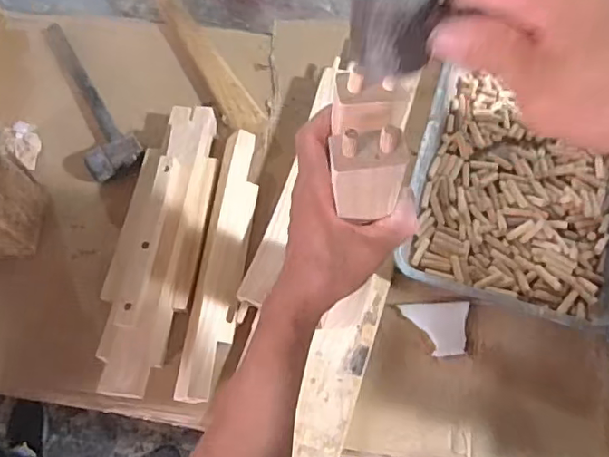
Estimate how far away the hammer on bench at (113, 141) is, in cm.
87.4
